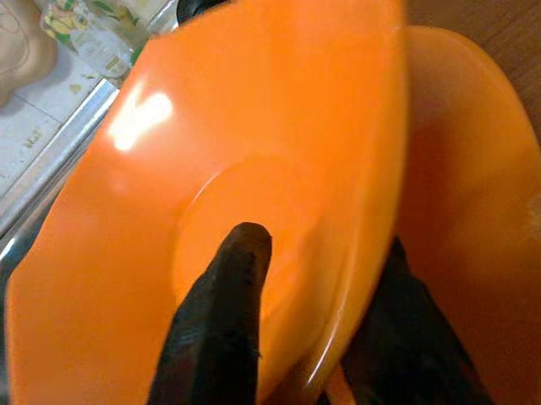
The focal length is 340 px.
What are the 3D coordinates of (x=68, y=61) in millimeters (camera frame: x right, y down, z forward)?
(-284, -197, 476)

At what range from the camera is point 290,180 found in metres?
0.161

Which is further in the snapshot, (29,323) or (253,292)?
(29,323)

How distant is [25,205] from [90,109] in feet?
0.643

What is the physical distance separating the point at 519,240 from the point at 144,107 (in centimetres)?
20.2

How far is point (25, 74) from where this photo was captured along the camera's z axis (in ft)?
1.506

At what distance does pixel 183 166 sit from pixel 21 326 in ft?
0.396

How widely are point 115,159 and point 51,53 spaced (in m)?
0.352

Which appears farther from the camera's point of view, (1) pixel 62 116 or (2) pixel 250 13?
(1) pixel 62 116

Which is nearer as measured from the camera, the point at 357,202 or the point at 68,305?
the point at 357,202

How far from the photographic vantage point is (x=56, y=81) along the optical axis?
0.489 meters

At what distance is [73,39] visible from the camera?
14.10 inches

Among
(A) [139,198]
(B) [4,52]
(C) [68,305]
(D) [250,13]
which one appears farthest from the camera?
(B) [4,52]

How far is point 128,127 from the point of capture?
0.709 feet

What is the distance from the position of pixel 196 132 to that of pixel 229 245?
13.9 cm

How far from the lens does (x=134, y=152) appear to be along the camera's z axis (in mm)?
218

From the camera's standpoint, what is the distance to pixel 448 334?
5.8 centimetres

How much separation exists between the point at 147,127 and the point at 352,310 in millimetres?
191

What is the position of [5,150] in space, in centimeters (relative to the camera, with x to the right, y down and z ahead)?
(-41.4, -7.8, 53.0)

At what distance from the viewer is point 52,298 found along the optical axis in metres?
0.189

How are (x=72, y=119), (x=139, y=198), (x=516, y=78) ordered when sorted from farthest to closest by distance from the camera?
(x=72, y=119), (x=139, y=198), (x=516, y=78)

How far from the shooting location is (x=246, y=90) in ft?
0.595

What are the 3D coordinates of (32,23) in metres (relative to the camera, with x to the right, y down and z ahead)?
(-0.302, -0.226, 0.430)
